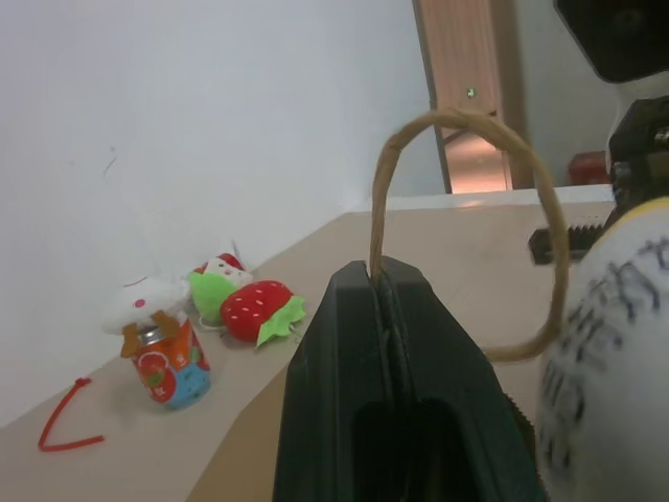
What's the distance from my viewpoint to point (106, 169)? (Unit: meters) Approximately 0.529m.
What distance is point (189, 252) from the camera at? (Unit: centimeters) Looks like 61.1cm.
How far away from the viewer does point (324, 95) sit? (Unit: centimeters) Close to 83.1cm.
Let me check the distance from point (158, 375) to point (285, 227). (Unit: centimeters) Somewhere around 42.6cm.
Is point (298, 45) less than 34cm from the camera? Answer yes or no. no
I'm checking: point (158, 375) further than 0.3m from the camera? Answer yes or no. yes
